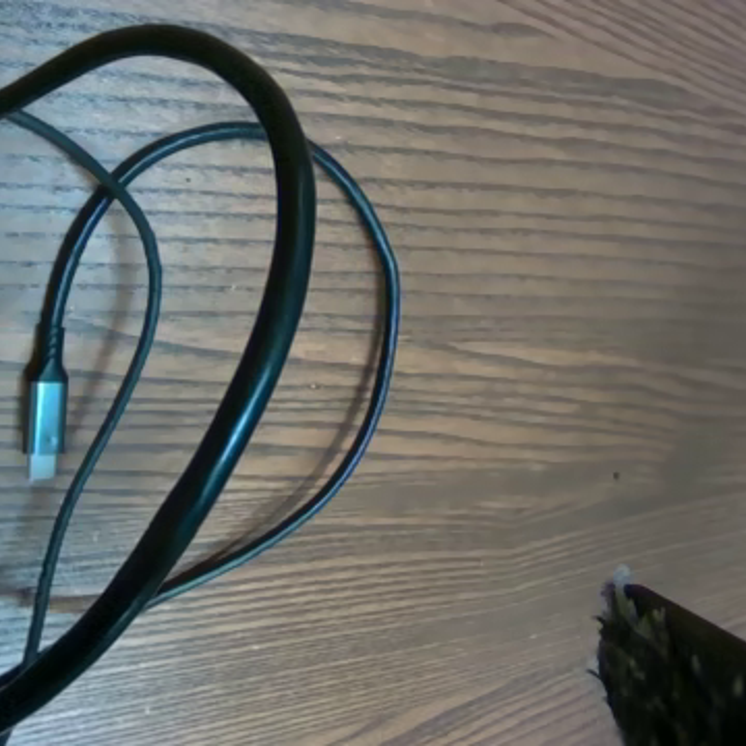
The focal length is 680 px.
Q: Does the small silver plug at (44, 417) sit on the left-hand side of the gripper in this picture? Return a boolean.
A: true
Q: Along the approach direction, how far is the small silver plug at (44, 417) past the fingertips in millimetres? A rough figure will do.
A: 91
